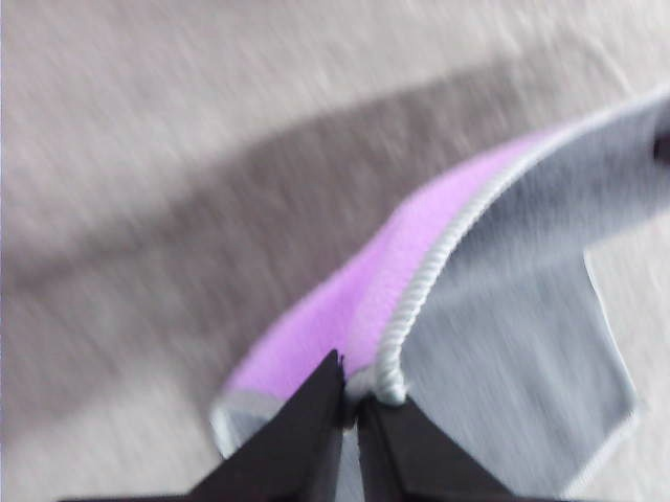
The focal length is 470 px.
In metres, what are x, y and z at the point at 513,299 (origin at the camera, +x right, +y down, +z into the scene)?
(0.084, 0.025, 0.243)

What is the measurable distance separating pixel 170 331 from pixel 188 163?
0.06 metres

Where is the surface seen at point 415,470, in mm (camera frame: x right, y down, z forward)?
(10, 34, 74)

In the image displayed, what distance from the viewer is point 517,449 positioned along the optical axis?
0.23 metres

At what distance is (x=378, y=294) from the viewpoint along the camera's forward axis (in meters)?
0.11

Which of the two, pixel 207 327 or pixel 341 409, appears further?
pixel 207 327

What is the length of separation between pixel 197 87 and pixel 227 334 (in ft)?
0.30

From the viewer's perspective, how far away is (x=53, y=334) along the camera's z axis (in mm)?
145

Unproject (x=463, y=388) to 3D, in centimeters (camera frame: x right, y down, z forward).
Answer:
(5.3, 6.4, 22.0)

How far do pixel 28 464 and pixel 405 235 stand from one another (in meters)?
0.13

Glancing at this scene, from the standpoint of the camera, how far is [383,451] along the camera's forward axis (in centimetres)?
8.0

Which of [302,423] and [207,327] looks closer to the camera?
[302,423]

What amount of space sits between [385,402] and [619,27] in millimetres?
361

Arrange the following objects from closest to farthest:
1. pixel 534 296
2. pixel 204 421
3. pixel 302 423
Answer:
pixel 302 423 → pixel 204 421 → pixel 534 296

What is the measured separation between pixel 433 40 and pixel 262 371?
0.596 ft

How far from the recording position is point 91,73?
15.8cm

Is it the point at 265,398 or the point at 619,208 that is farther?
the point at 619,208

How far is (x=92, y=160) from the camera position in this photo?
0.15 m

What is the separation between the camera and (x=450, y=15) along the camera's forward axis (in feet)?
0.82

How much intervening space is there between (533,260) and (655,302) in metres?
0.14

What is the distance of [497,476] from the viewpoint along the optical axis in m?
0.23

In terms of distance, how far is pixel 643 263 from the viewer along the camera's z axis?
12.69 inches

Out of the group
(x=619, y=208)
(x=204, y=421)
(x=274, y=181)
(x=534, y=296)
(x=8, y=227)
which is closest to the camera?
(x=8, y=227)
